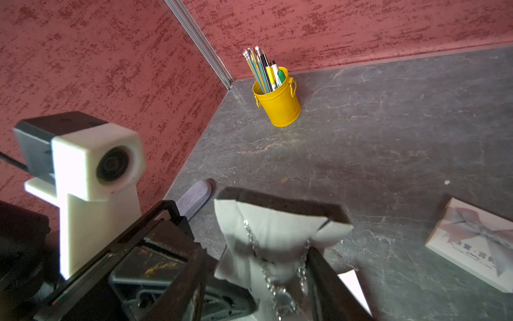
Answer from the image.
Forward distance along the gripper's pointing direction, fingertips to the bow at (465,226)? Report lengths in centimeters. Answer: Still 10.9 cm.
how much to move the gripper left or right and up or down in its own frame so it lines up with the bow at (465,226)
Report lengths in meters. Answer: Shift 0.273 m right and 0.091 m down.
